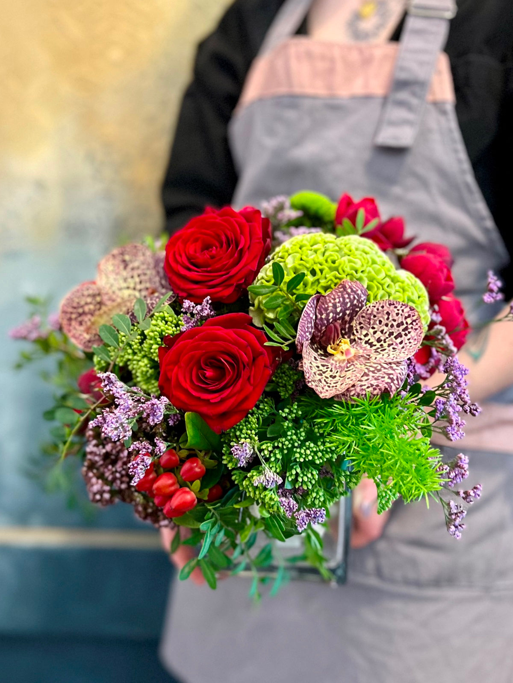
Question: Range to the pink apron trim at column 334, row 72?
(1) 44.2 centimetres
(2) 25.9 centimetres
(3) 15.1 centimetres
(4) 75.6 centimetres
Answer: 4

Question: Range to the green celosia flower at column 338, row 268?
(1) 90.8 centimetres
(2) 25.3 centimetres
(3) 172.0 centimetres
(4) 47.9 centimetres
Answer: 4

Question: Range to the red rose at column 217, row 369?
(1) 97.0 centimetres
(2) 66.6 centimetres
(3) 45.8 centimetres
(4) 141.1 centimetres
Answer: 3

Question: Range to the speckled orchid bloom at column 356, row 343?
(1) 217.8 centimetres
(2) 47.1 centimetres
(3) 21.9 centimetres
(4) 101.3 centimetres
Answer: 2

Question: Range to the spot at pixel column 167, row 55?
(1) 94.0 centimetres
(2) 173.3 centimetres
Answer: 1

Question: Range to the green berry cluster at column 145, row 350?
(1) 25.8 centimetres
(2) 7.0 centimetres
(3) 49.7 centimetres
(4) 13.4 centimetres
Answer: 3

